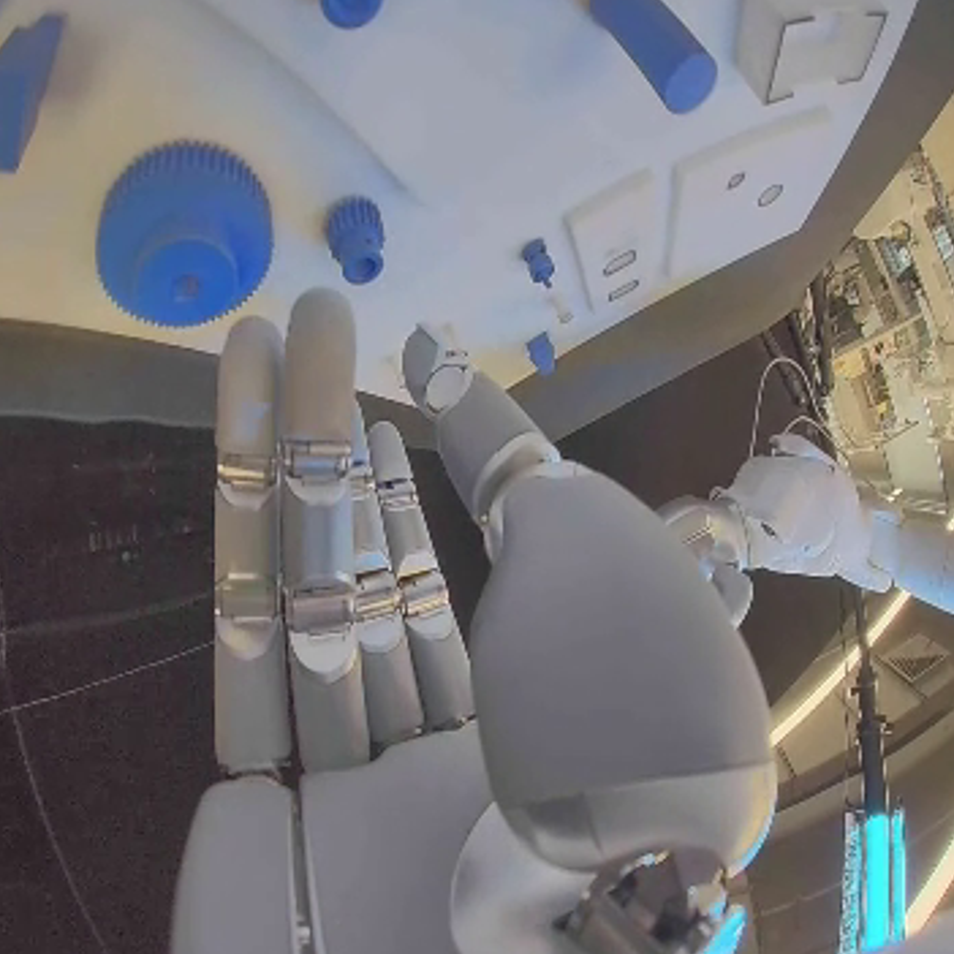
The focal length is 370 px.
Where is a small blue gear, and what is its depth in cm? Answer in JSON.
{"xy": [357, 235], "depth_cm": 11.5}
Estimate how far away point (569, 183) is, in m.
0.15
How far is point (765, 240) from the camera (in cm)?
23.9
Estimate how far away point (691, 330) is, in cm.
41.0
